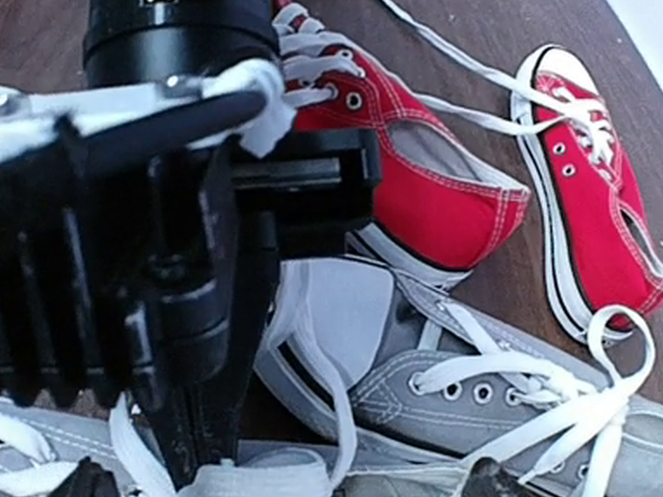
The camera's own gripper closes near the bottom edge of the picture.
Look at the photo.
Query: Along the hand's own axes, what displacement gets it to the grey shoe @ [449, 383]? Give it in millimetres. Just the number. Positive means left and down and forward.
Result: -65, 73, 104
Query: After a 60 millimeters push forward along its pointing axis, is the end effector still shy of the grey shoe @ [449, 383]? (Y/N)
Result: Y
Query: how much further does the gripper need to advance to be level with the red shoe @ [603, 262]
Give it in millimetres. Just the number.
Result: 190
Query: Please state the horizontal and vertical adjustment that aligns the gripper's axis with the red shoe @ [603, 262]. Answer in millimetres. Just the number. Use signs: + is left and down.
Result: -180, 74
